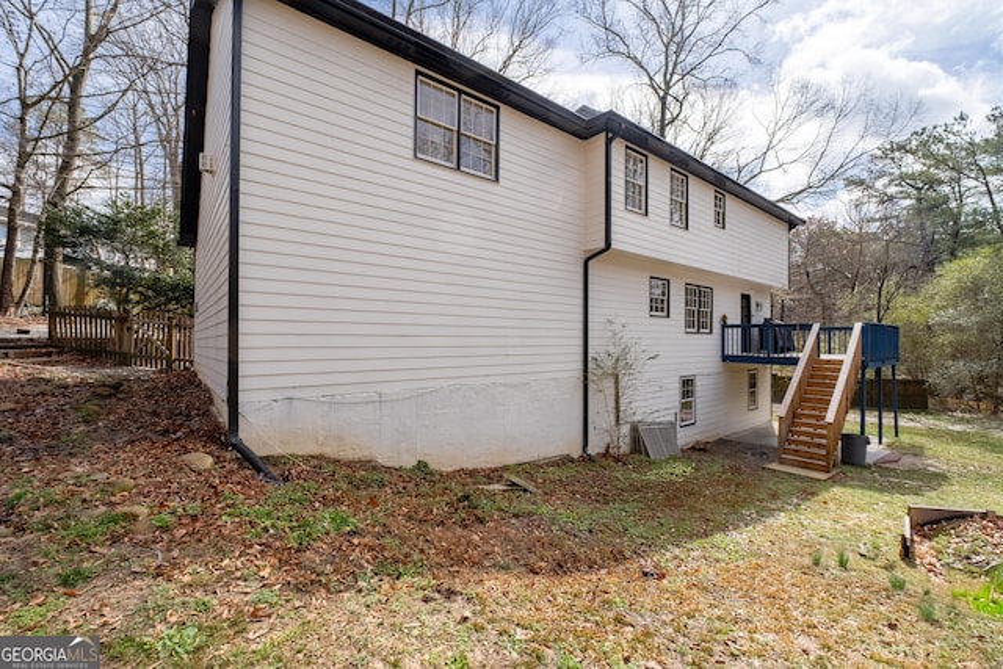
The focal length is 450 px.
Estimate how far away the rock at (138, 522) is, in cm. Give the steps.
Edge pixels: (116, 510), (150, 510)
Real span ≈ 28.1 cm
Span in the image = 150 − 116 = 34 px
Distance = focal length × real span ÷ span in the image = 450 × 28.1 ÷ 34 = 371.9 cm
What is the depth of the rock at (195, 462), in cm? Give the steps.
Edge pixels: (182, 461), (214, 461)
Real span ≈ 34.2 cm
Span in the image = 214 − 182 = 32 px
Distance = focal length × real span ÷ span in the image = 450 × 34.2 ÷ 32 = 480.9 cm
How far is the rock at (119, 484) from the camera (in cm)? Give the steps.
Edge pixels: (106, 486), (136, 484)
Real span ≈ 27.5 cm
Span in the image = √((136 − 106)² + (486 − 484)²) = 30 px
Distance = focal length × real span ÷ span in the image = 450 × 27.5 ÷ 30 = 412.5 cm
